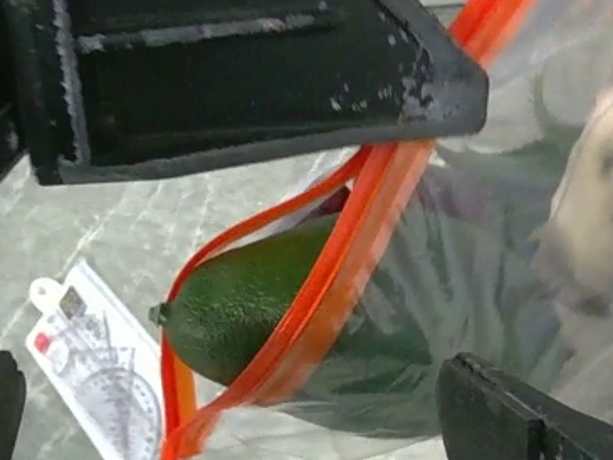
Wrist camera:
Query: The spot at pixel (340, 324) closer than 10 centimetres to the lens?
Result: No.
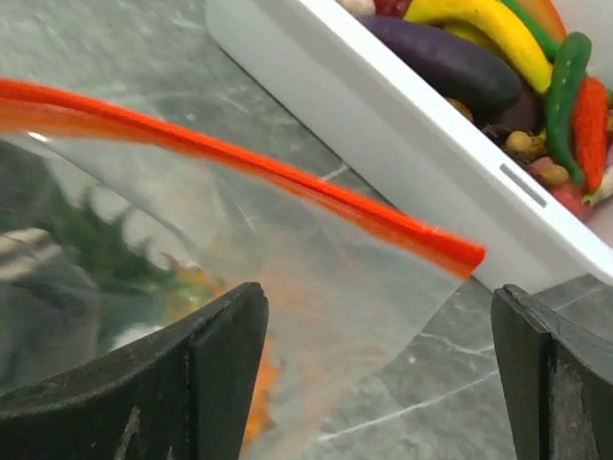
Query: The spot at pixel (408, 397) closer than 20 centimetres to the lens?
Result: No.
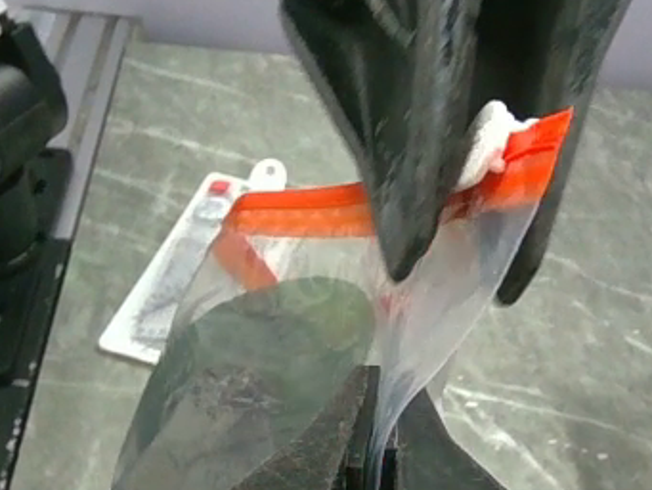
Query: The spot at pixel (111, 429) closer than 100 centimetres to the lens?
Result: Yes.
